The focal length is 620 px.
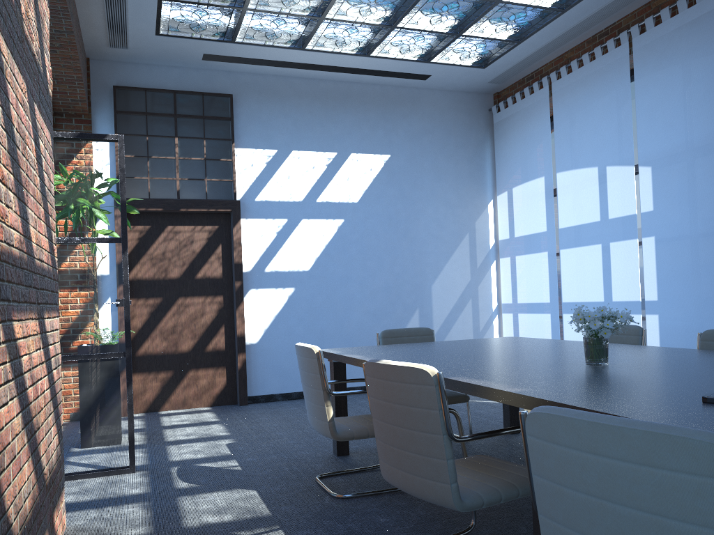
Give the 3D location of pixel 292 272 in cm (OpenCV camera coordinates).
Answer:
(-80, -25, 762)

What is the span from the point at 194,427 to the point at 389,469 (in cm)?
387

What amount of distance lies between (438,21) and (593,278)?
319cm

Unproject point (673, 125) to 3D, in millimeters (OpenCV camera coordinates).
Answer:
(2923, -1536, 5698)

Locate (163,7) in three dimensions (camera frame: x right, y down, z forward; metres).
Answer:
(-1.82, -2.68, 5.81)

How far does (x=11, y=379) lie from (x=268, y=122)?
5.97m

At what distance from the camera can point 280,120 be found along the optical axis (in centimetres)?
762

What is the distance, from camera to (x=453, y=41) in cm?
683

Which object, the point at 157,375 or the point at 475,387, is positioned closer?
the point at 475,387

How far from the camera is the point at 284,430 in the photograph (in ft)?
18.9

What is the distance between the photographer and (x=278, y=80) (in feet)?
25.0

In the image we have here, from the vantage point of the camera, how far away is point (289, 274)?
7.60 meters

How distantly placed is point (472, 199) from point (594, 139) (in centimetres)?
209

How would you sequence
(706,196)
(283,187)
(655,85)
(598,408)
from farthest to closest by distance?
1. (283,187)
2. (655,85)
3. (706,196)
4. (598,408)

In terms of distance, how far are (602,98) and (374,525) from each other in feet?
17.4

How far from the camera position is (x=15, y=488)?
2093mm

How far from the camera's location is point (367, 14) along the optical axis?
613cm

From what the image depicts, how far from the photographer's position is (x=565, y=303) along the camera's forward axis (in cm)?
723

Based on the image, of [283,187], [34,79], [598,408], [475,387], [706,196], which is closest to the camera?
[598,408]

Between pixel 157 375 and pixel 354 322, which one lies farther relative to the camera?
pixel 354 322

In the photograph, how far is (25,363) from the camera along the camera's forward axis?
2.35 m

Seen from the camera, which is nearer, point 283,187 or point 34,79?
point 34,79

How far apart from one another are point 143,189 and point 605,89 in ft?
16.9
